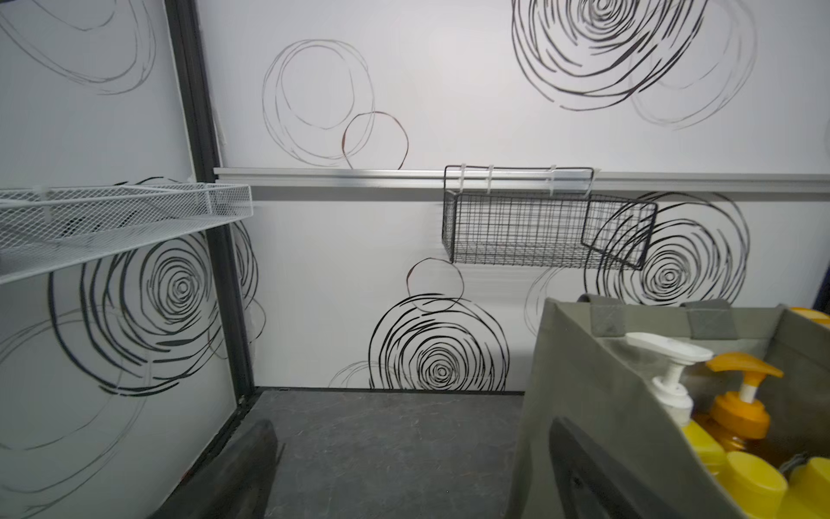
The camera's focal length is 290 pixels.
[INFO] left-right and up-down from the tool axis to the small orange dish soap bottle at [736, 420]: 0.300 m to the right, 0.154 m down
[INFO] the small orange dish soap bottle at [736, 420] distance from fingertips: 0.356 m
